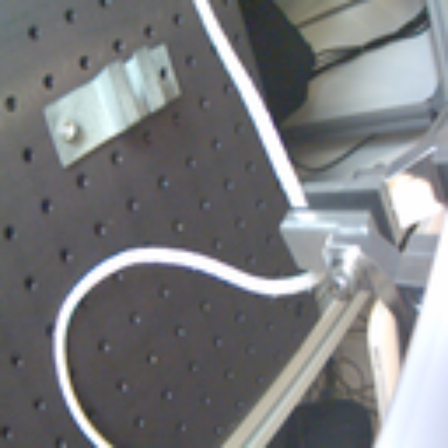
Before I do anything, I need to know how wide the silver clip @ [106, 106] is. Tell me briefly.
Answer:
0.033 m
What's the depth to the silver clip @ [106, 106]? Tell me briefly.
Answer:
The depth is 0.215 m.
